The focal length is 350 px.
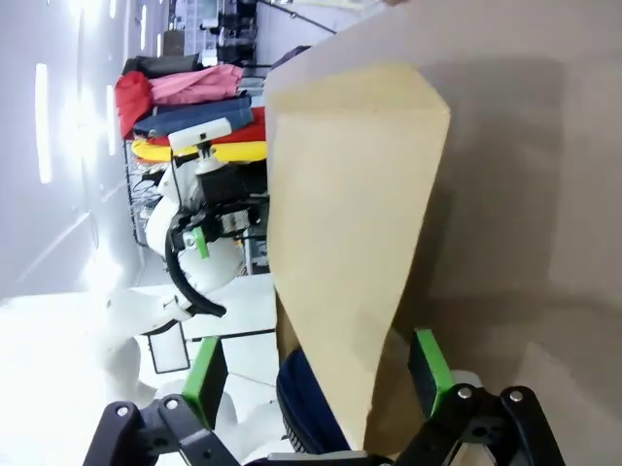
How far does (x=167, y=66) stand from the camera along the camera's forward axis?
1.604m

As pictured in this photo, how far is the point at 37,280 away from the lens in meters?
2.279

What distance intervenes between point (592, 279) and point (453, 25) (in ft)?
0.513

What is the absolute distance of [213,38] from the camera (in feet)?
17.639

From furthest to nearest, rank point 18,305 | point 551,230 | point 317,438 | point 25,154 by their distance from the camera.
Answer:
point 25,154, point 18,305, point 317,438, point 551,230

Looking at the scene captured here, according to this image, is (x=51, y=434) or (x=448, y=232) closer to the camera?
(x=448, y=232)

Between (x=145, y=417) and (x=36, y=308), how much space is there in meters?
2.226

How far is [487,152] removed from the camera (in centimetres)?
16.6

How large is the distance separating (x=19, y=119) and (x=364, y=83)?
3149 millimetres

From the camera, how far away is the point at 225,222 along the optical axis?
0.385m

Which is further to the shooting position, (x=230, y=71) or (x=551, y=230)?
(x=230, y=71)

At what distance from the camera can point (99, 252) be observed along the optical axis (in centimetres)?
388.7

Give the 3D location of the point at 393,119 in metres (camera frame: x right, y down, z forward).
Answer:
(0.034, -0.050, 0.138)

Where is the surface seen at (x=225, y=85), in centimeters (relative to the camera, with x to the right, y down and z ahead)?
(-45.1, -81.1, 169.7)

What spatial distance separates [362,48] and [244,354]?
3.422 ft

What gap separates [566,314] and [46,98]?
3702 mm

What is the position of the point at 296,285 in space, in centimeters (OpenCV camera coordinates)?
(-1.1, 3.6, 26.9)

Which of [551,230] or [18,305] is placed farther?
[18,305]

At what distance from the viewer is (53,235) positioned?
2.674 m

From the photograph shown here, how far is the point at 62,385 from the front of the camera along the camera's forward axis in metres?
1.615

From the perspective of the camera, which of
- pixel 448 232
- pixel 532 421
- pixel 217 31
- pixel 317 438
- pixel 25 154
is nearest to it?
pixel 532 421

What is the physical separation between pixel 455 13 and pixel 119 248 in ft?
17.640

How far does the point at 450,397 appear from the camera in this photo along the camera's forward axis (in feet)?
0.305
